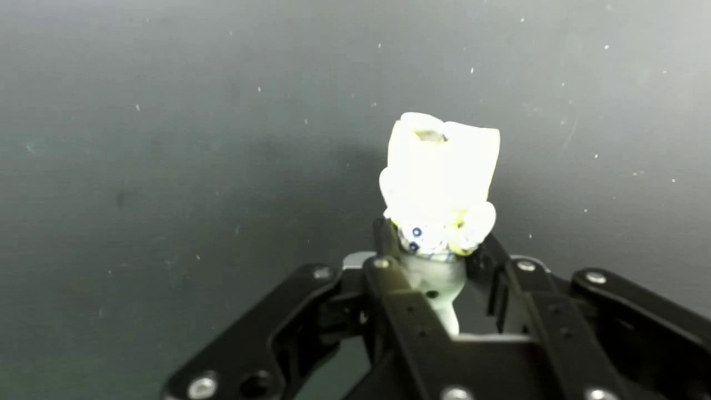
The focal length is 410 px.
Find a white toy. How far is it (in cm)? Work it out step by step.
Location: (442, 153)
Endpoints: (384, 212), (487, 234)
Size in pixels = √((487 − 384)² + (234 − 212)²) = 105 px
Actual size ≈ 4.1 cm
Depth = focal length × actual size ÷ size in pixels = 410 × 4.1 ÷ 105 = 16.0 cm
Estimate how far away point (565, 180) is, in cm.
23.6
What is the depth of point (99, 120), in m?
0.220
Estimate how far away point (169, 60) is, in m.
0.212
